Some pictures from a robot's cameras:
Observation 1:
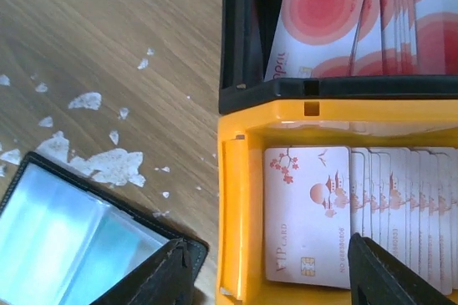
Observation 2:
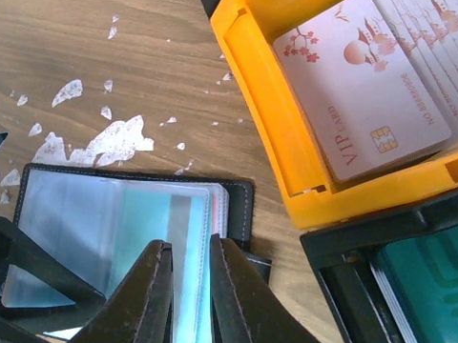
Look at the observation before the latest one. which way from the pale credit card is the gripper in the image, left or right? left
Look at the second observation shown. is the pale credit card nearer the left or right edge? right
